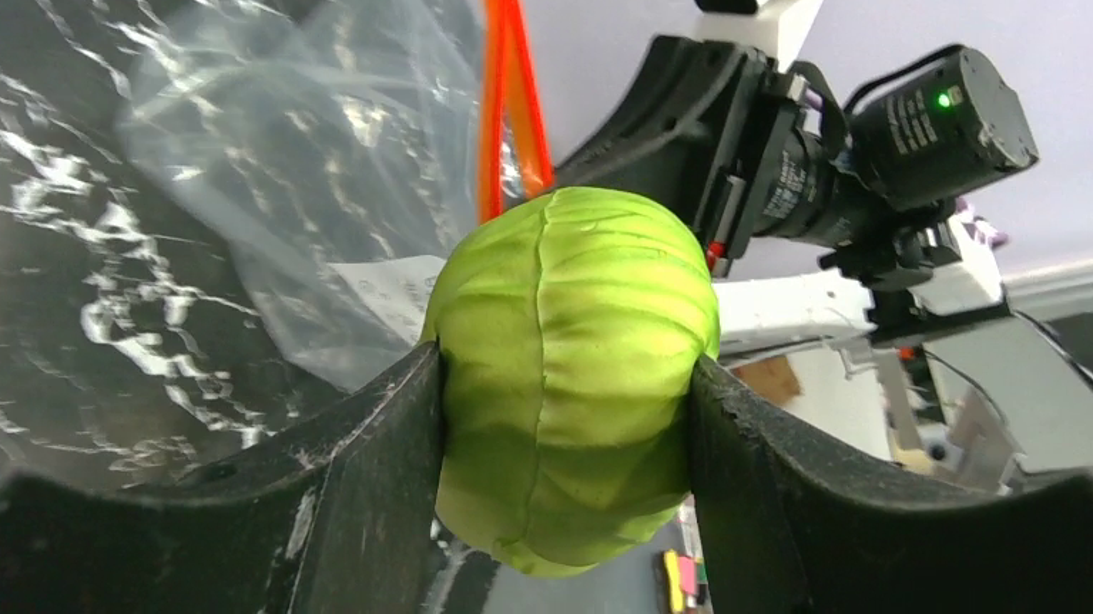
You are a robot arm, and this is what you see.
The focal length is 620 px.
How long is the green fruit from one end to the other? Tell me briefly. Roughly 0.083 metres.
Would you mind estimating how wide the green fruit is? Tell me briefly. I'd say 0.051 metres.
